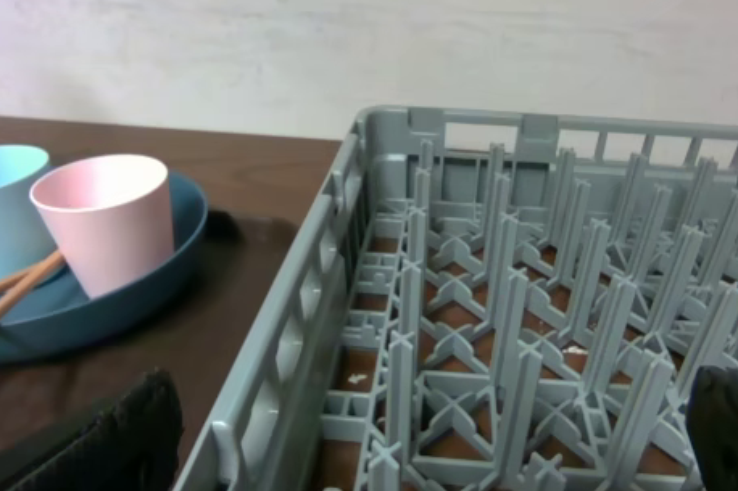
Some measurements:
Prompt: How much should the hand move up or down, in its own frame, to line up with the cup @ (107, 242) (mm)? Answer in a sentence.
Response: In the gripper frame, the vertical correction needed to align with the cup @ (107, 242) is 70 millimetres down.

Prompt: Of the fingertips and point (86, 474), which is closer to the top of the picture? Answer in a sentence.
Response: The fingertips are nearer the top of the picture than point (86, 474).

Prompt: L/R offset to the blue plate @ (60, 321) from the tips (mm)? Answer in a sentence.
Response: The TCP must translate sideways to align with the blue plate @ (60, 321), by 199 millimetres to the left.

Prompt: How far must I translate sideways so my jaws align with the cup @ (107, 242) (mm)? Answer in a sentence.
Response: Taken left-right from the claw, the cup @ (107, 242) is located 190 millimetres to the left.

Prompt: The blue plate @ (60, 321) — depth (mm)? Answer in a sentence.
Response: The estimated depth of the blue plate @ (60, 321) from the camera is 283 millimetres.

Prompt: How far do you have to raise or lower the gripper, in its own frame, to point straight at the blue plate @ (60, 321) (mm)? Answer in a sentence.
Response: In the end effector's frame, the vertical correction needed to align with the blue plate @ (60, 321) is 96 millimetres down.

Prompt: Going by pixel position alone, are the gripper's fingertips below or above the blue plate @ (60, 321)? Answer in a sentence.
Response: The gripper's fingertips appear below the blue plate @ (60, 321) in the camera image.

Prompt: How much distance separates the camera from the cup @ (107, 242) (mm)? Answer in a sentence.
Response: The camera sees the cup @ (107, 242) at a depth of 312 millimetres.

